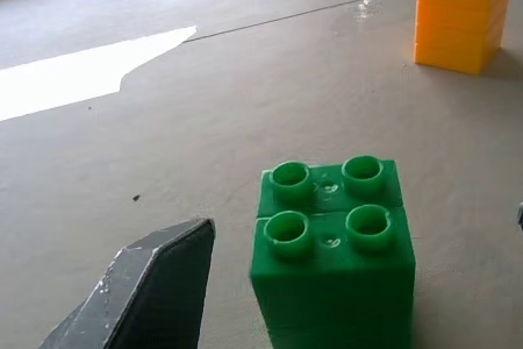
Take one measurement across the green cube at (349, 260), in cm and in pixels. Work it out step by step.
Actual size ~ 3.2 cm
Edge pixels: (251, 268), (412, 255)
Size in the image = sqrt((412 - 251)**2 + (268 - 255)**2) = 162 px
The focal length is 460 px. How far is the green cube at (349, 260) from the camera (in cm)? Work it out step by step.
Depth = focal length * actual size / size in the image = 460 * 3.2 / 162 = 9.1 cm
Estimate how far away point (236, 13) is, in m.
0.262
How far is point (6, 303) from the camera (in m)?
0.134
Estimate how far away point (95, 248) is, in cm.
14.7
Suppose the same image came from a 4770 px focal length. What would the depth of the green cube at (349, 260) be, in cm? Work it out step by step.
Depth = focal length * actual size / size in the image = 4770 * 3.2 / 162 = 94.2 cm
